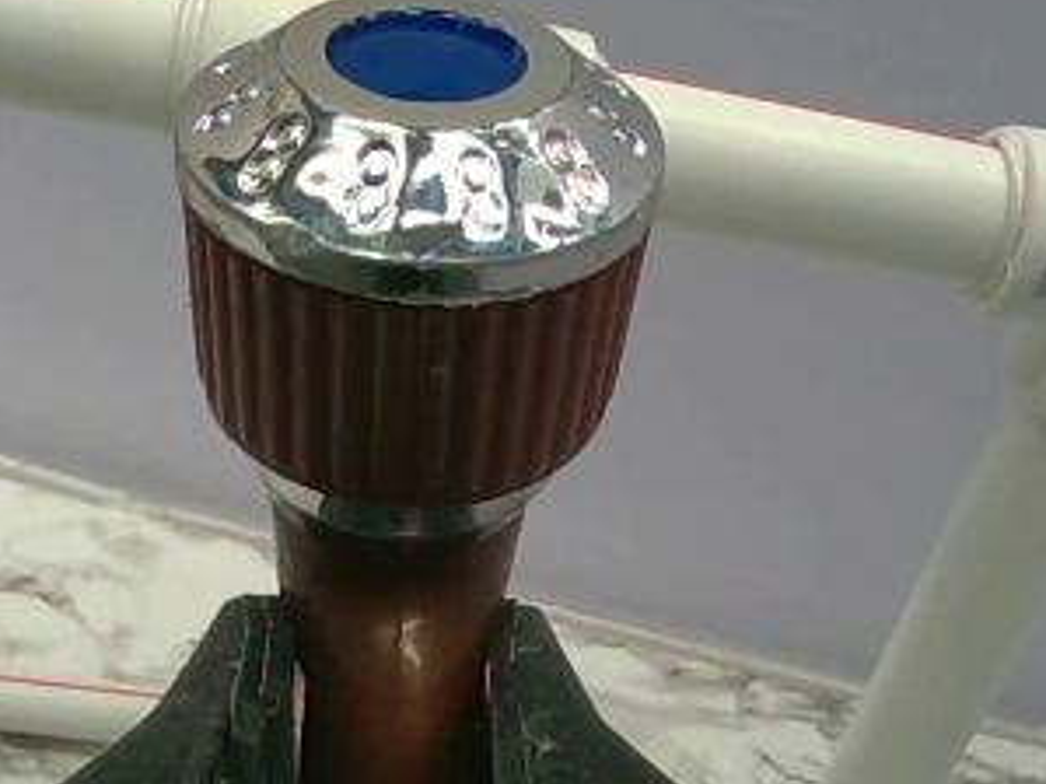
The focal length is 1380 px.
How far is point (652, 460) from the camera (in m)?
0.668
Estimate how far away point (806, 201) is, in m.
0.233
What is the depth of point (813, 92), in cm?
55.9
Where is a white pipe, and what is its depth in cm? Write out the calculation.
Location: (1016, 530)
Endpoints: (897, 628), (1002, 683)
Size in pixels = √((1002 − 897)² + (683 − 628)²) = 119 px
True size ≈ 2.5 cm
Distance from the camera = focal length × true size ÷ size in pixels = 1380 × 2.5 ÷ 119 = 29.0 cm
